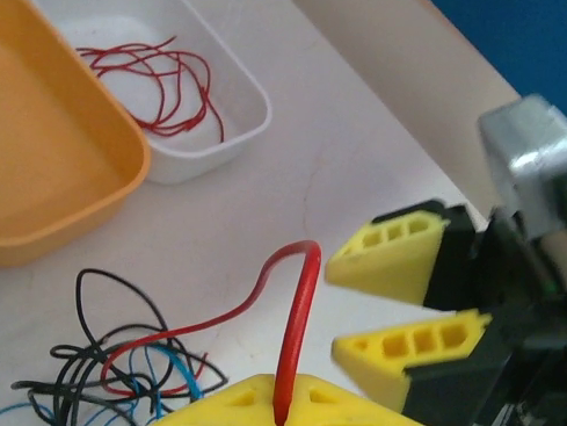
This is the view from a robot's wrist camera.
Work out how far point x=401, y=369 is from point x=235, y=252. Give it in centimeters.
I'd say 28.3 cm.
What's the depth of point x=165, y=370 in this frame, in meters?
Depth: 0.354 m.
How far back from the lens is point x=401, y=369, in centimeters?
Maybe 17.6 cm.
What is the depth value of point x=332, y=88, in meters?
Maybe 0.667 m.
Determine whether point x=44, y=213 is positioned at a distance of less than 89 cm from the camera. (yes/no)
yes
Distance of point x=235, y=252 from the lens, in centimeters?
Close to 44.3 cm.
